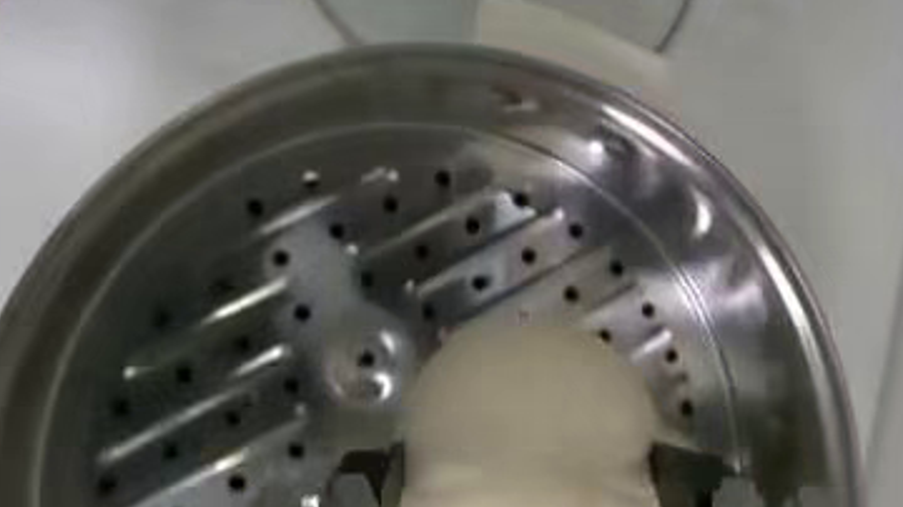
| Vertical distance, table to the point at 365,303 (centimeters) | 14.8 |
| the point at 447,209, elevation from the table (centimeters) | 15.0 |
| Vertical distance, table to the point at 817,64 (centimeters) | 0.0 |
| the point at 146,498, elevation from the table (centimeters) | 14.8 |
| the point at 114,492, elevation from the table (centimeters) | 14.9 |
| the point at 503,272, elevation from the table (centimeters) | 15.1 |
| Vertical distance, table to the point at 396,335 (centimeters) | 14.9 |
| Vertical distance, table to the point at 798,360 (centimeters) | 21.5 |
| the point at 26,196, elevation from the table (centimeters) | 0.0 |
